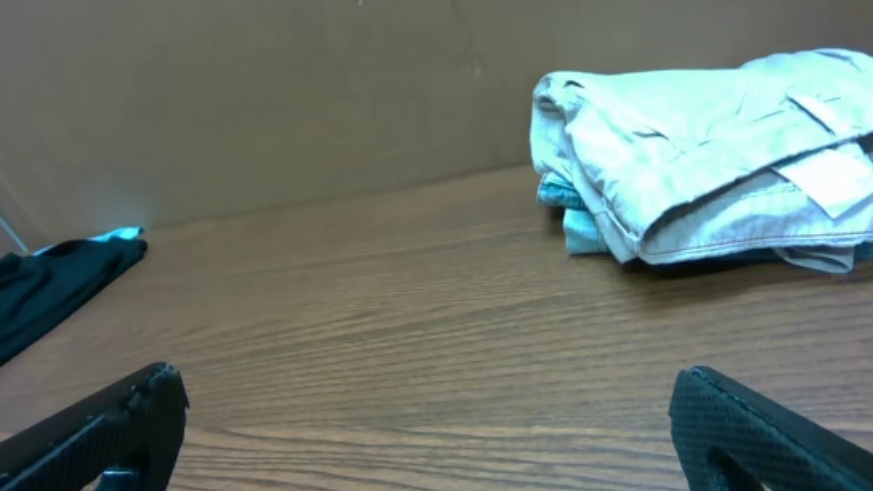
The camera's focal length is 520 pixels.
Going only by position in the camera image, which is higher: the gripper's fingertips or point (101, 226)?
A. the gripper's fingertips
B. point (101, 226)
B. point (101, 226)
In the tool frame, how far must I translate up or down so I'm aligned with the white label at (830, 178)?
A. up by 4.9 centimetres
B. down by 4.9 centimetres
B. down by 4.9 centimetres
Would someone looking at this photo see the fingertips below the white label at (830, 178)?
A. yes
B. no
A. yes
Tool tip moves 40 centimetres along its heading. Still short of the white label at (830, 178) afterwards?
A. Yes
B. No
B. No
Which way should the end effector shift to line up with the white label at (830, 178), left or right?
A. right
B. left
A. right
